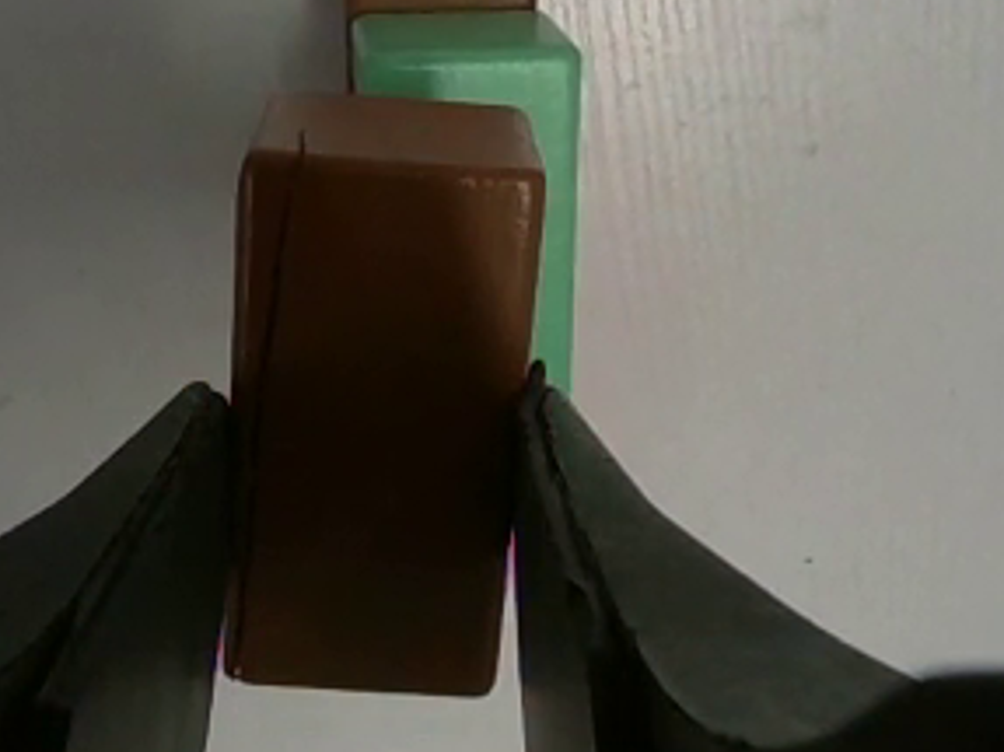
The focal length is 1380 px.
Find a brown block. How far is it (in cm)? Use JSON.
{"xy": [390, 211], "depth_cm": 12.9}
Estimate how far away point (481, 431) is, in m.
0.136
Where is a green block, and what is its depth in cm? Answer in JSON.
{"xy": [508, 61], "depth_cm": 18.4}
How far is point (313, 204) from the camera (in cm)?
12.9
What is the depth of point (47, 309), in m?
0.253
